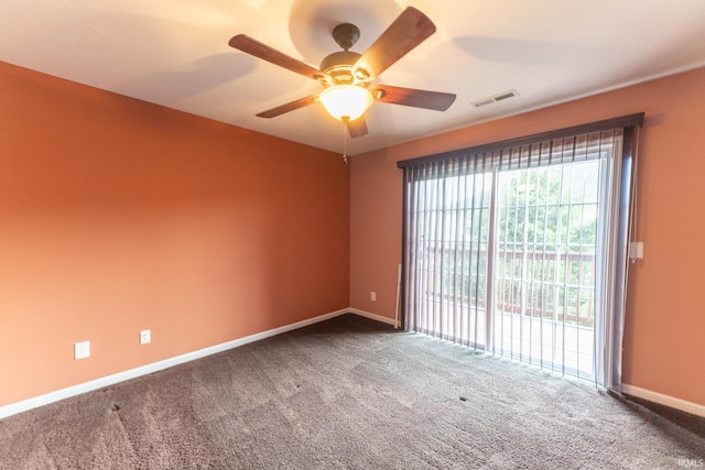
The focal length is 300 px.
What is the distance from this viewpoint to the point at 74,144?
90.1 inches

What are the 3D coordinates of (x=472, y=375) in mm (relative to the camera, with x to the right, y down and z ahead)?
(1068, 1260, 2643)

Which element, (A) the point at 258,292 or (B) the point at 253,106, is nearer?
(B) the point at 253,106

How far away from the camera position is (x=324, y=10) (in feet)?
5.02

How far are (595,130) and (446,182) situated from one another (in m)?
1.34

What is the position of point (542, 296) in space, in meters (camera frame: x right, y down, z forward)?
(1.74, 0.56, 2.70)

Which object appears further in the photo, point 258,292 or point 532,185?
point 258,292

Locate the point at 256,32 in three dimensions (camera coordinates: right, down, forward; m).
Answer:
(-0.56, -1.18, 1.72)

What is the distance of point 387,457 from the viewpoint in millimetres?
1726

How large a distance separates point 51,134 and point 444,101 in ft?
9.32

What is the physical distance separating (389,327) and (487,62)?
3.06 m

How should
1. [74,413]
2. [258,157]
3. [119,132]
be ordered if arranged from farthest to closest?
[258,157]
[119,132]
[74,413]

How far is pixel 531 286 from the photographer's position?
2.77 meters

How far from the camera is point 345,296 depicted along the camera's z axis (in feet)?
14.6

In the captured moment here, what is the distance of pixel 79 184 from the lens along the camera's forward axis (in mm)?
2326

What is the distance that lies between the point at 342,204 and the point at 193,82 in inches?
96.3

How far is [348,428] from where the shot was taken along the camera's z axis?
196cm

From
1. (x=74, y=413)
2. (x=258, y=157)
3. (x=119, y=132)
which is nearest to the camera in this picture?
(x=74, y=413)

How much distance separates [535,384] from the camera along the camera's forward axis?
2492 mm

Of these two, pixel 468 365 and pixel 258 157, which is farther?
pixel 258 157

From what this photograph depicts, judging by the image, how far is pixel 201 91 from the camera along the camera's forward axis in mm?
2443

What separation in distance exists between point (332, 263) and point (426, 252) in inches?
54.8

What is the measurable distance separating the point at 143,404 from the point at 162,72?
2.45 metres
